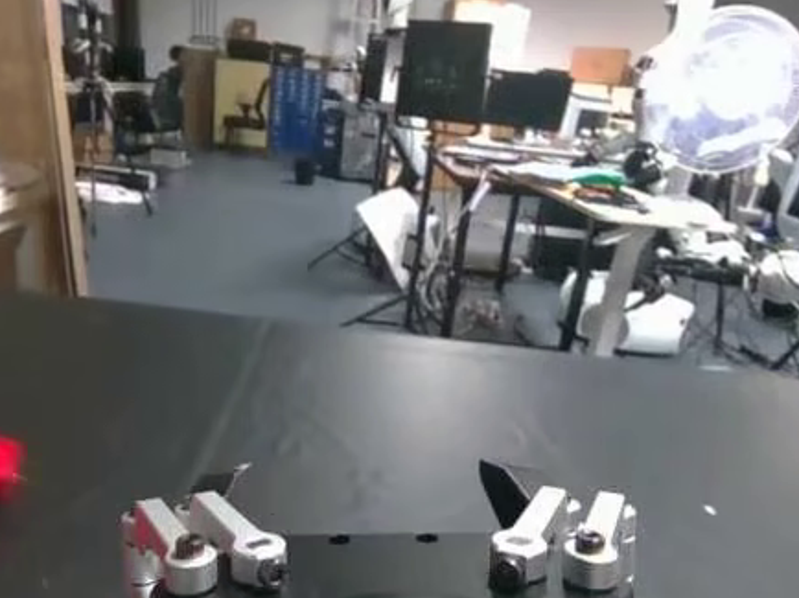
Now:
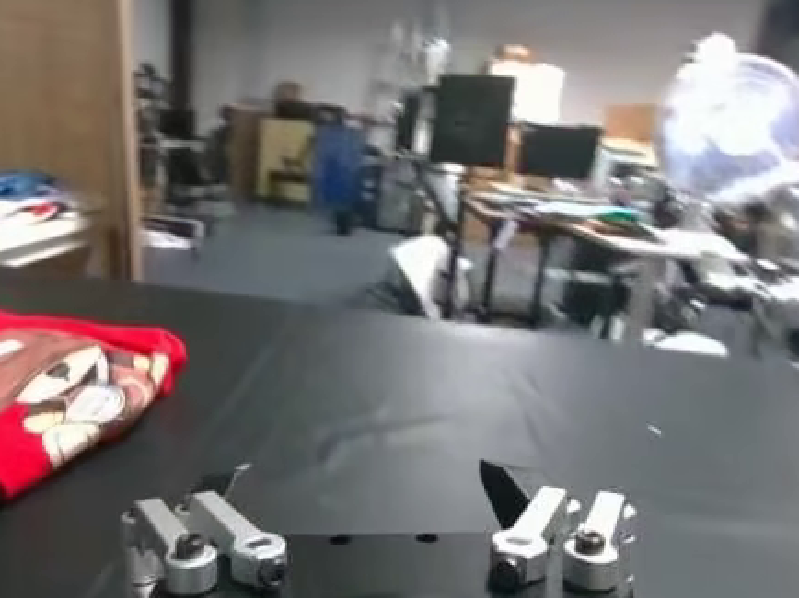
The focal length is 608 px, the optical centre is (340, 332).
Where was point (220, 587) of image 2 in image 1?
on the gripper
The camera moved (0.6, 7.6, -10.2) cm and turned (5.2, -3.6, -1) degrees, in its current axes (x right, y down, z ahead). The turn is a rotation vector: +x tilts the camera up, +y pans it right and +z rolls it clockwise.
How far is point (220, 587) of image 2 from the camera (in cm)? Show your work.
In image 1: it moves with the camera, so can't triangulate
Depth by eye ≈ 14.6 cm
